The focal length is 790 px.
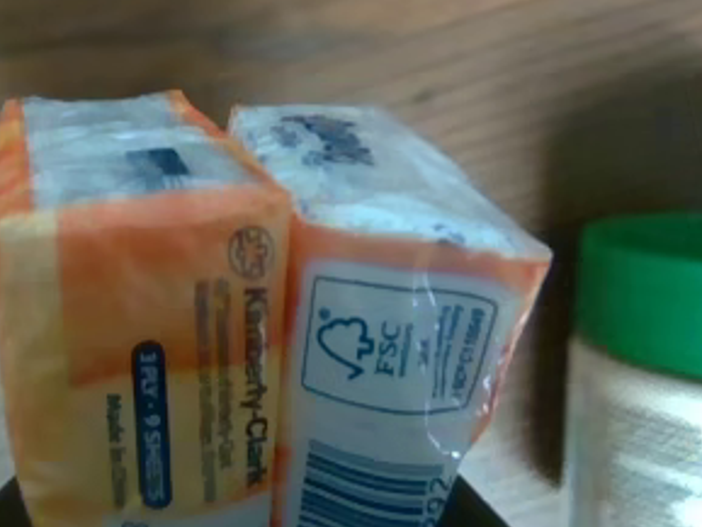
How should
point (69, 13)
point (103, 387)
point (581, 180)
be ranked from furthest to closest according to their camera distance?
1. point (581, 180)
2. point (69, 13)
3. point (103, 387)

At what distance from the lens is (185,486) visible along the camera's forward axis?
67 millimetres

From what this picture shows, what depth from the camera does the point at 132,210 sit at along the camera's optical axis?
0.195 feet

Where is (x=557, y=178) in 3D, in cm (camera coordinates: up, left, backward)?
(2.2, -5.2, -21.3)

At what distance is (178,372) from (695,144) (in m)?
0.192

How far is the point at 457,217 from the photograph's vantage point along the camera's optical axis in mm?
68

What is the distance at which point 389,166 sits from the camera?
3.14 inches

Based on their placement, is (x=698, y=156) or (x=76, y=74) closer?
(x=76, y=74)

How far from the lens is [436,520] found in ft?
0.240

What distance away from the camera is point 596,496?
18.8cm

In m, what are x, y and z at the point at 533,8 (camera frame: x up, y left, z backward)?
(0.064, -0.044, -0.201)

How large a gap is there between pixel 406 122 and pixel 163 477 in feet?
0.479

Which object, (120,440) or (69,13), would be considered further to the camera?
(69,13)

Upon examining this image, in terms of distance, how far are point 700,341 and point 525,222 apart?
0.058 metres

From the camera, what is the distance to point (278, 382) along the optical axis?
6.8 cm

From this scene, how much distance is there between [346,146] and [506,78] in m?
0.129

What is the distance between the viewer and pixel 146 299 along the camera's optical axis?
6.0 cm

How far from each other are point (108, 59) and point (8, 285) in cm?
13.2

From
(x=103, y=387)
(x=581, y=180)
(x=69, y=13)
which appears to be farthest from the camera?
(x=581, y=180)

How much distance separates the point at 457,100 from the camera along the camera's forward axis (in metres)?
0.201

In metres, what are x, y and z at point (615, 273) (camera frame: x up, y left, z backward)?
(-0.002, -0.055, -0.179)

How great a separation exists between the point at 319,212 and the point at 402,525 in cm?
2.9
